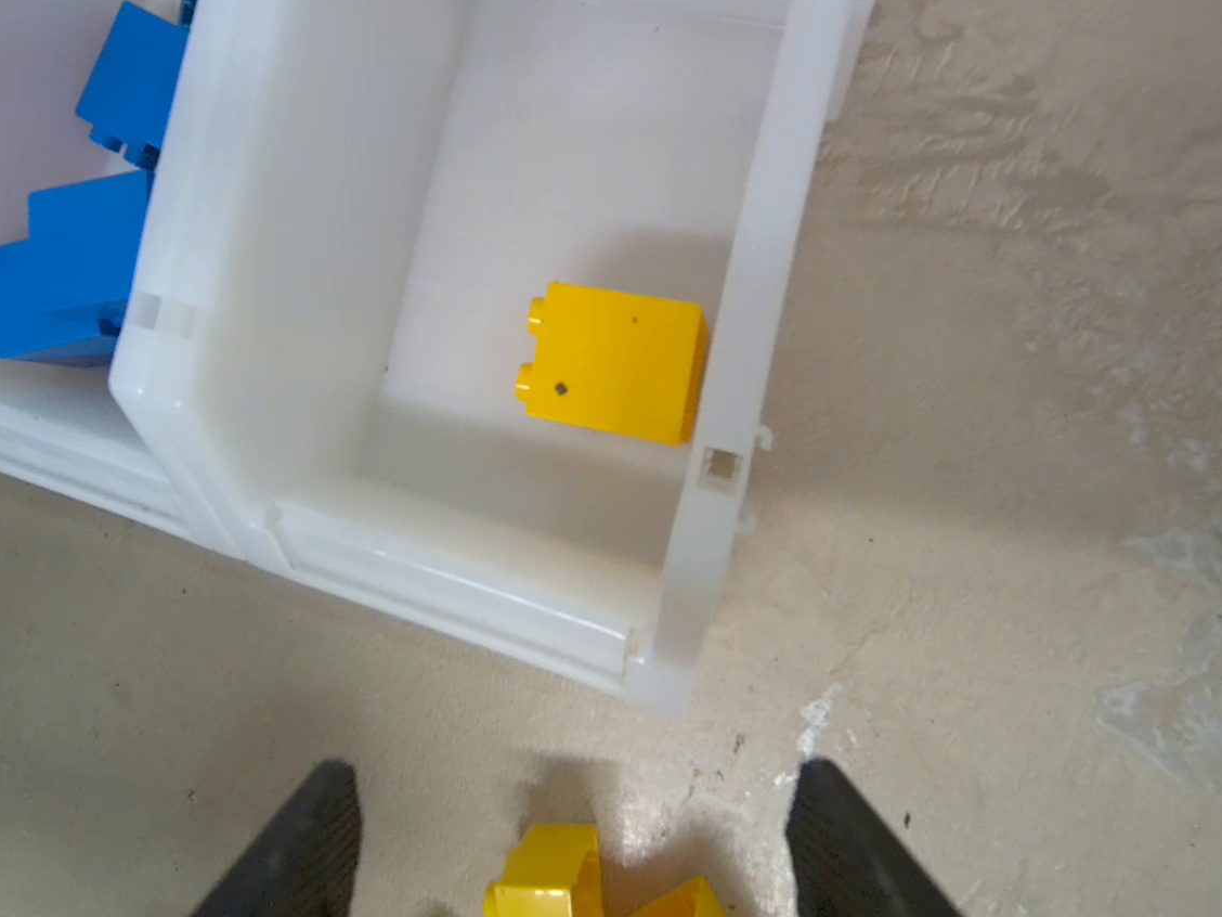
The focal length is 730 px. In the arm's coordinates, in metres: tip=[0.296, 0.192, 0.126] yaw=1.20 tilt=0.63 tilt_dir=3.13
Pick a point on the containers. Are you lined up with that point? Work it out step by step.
Containers: at (780, 206)
Where the gripper would land if it went straight down: (644, 681)
Offset right in the image: about 0.030 m
Offset up in the image: about 0.083 m
Image right, in the arm's axes = (cos(yaw), sin(yaw)) = (cos(1.20), sin(1.20)) = (0.362, 0.932)
Image up, in the arm's axes = (-sin(yaw), cos(yaw)) = (-0.932, 0.362)
Move = offset right * image right + offset up * image up = 0.030 * (0.362, 0.932) + 0.083 * (-0.932, 0.362) = (-0.066, 0.058) m
Goal = tip + move = (0.296, 0.192) + (-0.066, 0.058) = (0.230, 0.250) m
Length of the move = sqrt((-0.066)^2 + 0.058^2) = 0.088 m
Lined up (within 0.02 m)? 0.088 >= 0.02, so no
